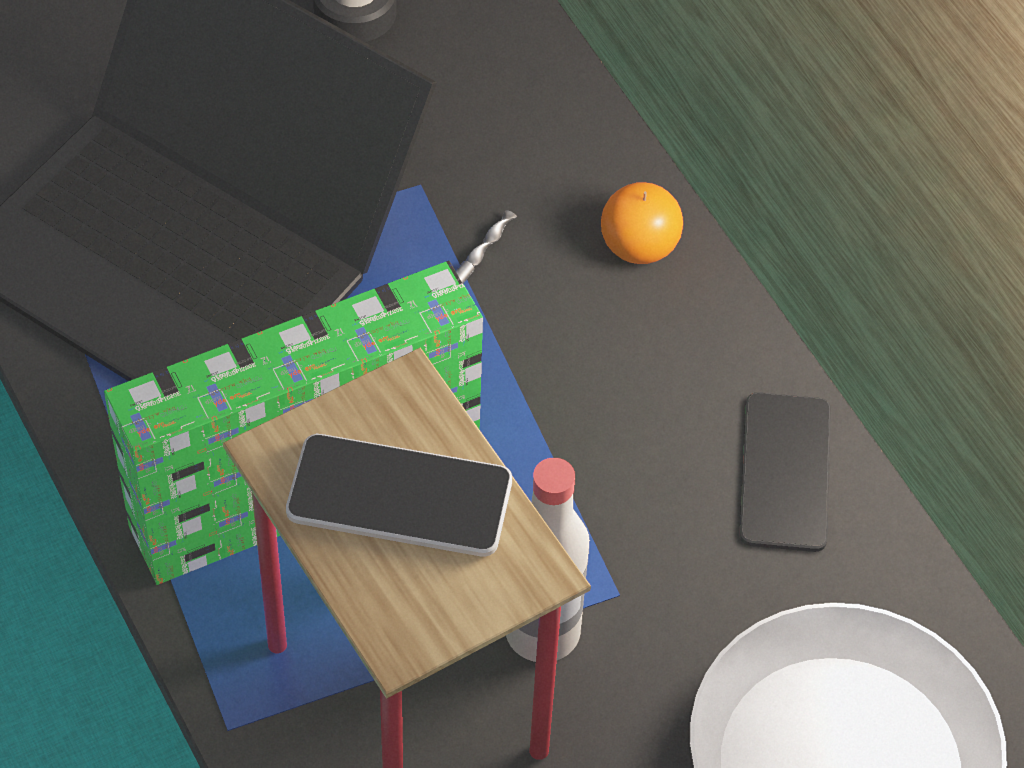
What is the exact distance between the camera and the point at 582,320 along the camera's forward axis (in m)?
2.261

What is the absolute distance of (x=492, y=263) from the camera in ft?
7.520

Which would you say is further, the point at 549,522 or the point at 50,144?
the point at 50,144

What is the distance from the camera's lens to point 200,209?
229.8cm

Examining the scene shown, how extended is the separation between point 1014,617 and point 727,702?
634 mm

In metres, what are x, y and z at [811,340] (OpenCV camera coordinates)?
(0.316, -0.046, 2.773)

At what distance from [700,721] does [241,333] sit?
52.6cm

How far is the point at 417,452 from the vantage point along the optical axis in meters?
1.840

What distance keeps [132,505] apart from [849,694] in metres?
0.581

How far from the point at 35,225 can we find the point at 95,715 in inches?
31.29

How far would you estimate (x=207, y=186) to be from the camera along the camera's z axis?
7.592 ft

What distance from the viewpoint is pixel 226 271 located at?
2.262 m

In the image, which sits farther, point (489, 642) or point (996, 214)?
point (996, 214)

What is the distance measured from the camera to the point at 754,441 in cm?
218.6

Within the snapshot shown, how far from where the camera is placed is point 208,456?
1989 millimetres

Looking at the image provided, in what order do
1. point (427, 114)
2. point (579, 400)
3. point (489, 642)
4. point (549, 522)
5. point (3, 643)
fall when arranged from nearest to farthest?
point (489, 642) < point (549, 522) < point (579, 400) < point (427, 114) < point (3, 643)

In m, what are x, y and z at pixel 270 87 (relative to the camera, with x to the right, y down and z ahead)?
(-0.208, -0.255, 2.261)
